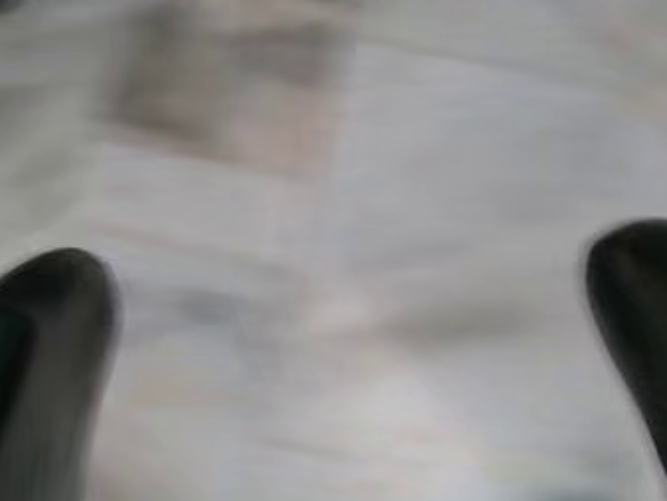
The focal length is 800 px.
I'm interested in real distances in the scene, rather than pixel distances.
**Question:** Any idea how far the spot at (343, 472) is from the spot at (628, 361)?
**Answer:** 70.7 cm

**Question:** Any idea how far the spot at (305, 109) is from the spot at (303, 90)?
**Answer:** 3.2 cm

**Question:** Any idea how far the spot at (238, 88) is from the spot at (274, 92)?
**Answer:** 4.7 cm

